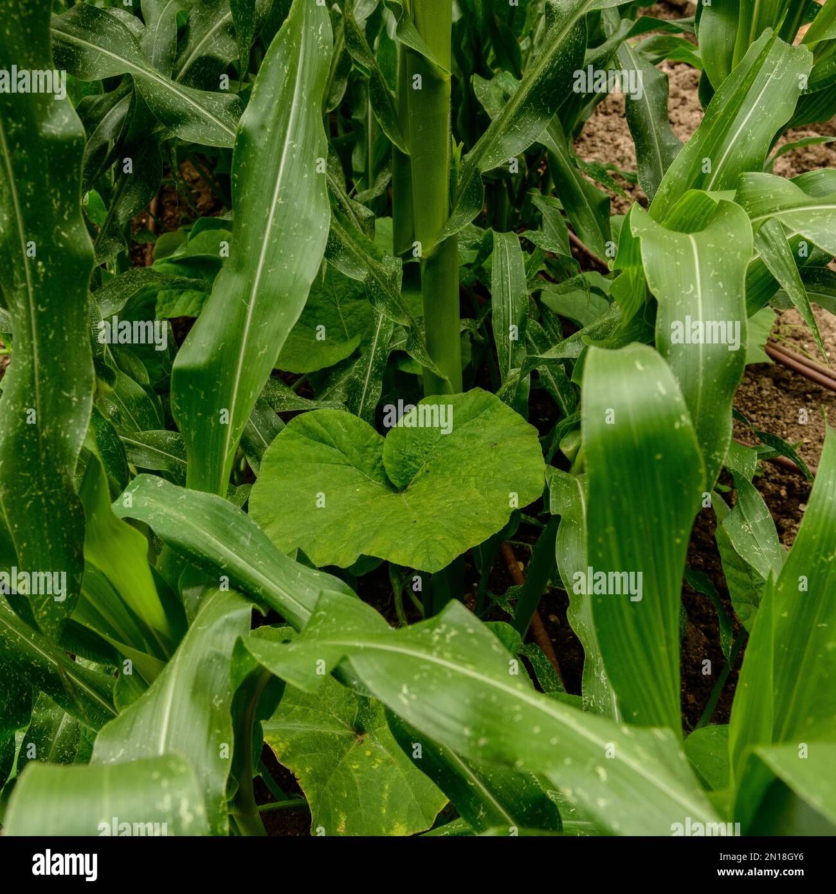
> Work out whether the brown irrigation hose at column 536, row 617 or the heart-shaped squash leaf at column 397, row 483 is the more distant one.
the brown irrigation hose
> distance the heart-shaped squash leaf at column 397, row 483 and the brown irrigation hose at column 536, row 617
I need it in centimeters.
about 25.6 centimeters
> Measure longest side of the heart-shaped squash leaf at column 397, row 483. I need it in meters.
about 0.251 meters
